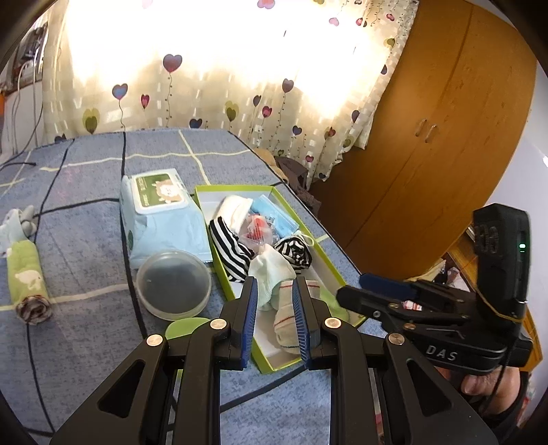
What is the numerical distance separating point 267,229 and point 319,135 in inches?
30.49

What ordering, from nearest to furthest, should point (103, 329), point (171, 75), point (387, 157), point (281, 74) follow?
point (103, 329) → point (171, 75) → point (281, 74) → point (387, 157)

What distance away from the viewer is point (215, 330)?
7.6cm

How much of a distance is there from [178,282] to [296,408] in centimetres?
17.8

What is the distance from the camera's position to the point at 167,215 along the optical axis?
20.4 centimetres

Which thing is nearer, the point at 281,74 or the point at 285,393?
the point at 285,393

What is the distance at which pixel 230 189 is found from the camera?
0.35 meters

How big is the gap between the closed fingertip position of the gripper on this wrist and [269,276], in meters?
0.10

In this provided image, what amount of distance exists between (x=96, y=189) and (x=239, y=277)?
0.29 m

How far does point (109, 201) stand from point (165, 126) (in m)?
0.44

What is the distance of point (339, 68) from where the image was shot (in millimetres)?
669

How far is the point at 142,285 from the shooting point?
0.500ft

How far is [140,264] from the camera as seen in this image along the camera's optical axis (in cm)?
19.1

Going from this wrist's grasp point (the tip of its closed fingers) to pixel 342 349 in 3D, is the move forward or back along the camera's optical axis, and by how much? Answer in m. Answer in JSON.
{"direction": "back", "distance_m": 0.070}

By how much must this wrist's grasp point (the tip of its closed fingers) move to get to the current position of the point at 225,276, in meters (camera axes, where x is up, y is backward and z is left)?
(-0.016, -0.092, 0.051)

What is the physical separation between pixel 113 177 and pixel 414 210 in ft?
3.44

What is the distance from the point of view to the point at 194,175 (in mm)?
388

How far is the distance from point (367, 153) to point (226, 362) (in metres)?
1.07

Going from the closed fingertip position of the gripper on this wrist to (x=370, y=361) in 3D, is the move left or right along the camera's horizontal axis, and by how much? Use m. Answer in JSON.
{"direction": "right", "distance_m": 0.037}

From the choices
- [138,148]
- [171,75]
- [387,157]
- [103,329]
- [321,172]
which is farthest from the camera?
[321,172]

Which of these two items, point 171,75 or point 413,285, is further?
point 171,75

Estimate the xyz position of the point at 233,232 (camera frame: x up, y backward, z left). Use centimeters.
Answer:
(-0.4, -28.0, 5.3)

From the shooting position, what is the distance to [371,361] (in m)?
0.06

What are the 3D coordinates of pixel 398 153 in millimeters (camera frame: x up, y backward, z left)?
(349, -798, -579)

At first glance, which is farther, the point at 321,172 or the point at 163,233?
the point at 321,172

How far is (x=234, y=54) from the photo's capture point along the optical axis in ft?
1.59

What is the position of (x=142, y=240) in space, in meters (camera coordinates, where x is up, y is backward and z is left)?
(-0.011, -0.188, 0.133)
